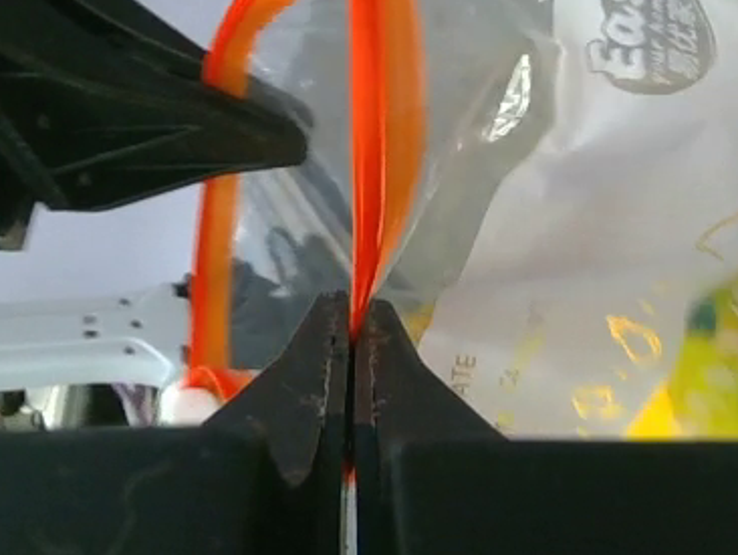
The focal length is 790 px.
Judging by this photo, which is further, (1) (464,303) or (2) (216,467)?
(1) (464,303)

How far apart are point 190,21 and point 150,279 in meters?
0.32

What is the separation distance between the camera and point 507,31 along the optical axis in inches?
6.38

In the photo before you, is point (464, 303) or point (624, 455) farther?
point (464, 303)

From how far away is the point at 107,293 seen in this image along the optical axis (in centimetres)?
90.5

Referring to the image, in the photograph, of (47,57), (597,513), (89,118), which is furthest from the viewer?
(89,118)

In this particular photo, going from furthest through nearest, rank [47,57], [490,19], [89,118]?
1. [89,118]
2. [47,57]
3. [490,19]

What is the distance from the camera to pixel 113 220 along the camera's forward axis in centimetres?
85.6

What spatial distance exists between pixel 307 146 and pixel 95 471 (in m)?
0.23

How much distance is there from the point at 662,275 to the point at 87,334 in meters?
0.42

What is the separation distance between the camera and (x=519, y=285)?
0.580 ft

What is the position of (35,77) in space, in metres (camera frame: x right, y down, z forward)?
(-0.092, -0.055, 0.213)

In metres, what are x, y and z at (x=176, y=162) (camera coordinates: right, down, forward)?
(-0.062, -0.038, 0.255)

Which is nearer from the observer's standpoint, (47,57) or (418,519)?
(418,519)

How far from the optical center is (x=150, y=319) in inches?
21.37

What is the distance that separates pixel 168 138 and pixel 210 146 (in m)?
0.01

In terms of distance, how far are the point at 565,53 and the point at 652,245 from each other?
5.2 centimetres

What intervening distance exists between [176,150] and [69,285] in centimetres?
68.4

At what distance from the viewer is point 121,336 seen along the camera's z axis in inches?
20.81

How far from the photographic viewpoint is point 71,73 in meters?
0.21

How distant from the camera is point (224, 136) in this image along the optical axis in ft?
0.80

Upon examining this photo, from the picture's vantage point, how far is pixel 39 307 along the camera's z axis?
52.0 cm

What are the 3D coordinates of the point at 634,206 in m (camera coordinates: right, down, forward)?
(0.060, -0.016, 0.179)
